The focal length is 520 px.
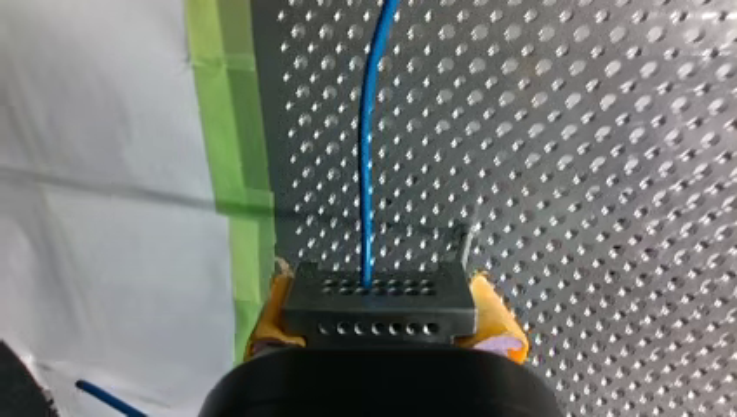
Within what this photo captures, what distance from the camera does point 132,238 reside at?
1.558ft

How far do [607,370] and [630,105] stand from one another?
199mm

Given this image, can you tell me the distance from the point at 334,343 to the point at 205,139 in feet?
1.08

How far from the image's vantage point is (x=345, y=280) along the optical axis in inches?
4.78

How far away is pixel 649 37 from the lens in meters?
0.30

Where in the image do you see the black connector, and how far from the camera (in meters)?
(378, 294), 0.117 meters

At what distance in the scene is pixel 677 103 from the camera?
0.31m

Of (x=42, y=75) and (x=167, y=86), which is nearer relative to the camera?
(x=167, y=86)

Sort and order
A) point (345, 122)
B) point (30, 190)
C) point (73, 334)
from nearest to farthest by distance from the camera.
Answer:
point (345, 122)
point (30, 190)
point (73, 334)

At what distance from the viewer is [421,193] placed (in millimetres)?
377

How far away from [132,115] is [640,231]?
15.16 inches

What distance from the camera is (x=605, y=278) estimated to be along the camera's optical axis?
14.43 inches

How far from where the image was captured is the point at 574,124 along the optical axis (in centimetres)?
33.1

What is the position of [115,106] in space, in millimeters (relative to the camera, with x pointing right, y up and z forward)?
(-204, 93, 420)

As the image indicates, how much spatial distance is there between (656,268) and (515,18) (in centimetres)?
19.0

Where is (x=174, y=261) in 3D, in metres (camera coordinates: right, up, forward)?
(-0.176, -0.034, 0.471)

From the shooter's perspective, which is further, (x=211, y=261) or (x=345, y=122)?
(x=211, y=261)

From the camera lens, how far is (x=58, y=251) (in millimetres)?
514
